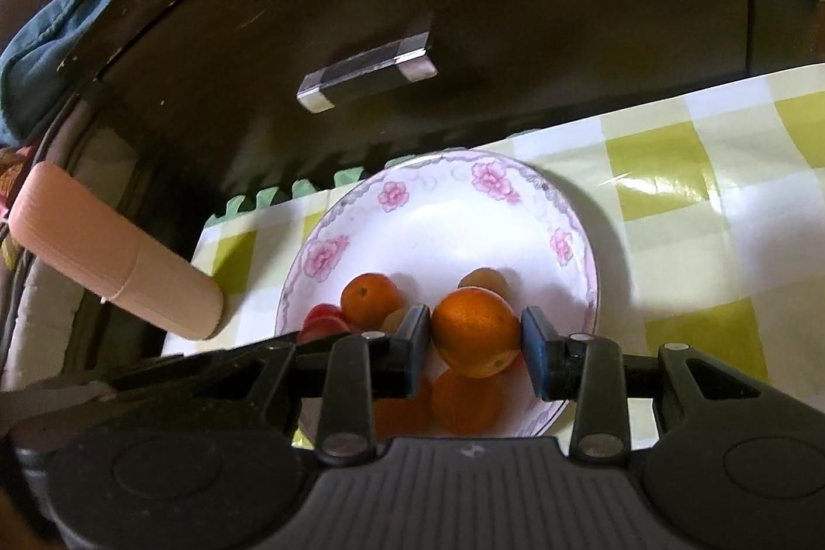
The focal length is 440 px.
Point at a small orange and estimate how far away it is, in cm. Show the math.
Pixel: (473, 326)
Edges: (449, 293), (501, 370)
Apparent size = √((501 − 449)² + (370 − 293)²) = 93 px
True size ≈ 3.1 cm
Distance from the camera = focal length × true size ÷ apparent size = 440 × 3.1 ÷ 93 = 14.7 cm
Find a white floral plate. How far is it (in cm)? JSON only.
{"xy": [433, 218], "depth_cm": 26.5}
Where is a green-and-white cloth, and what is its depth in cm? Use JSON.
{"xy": [759, 221], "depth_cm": 19.0}
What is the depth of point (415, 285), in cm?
25.0
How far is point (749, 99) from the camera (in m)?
0.22
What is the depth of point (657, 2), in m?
0.20
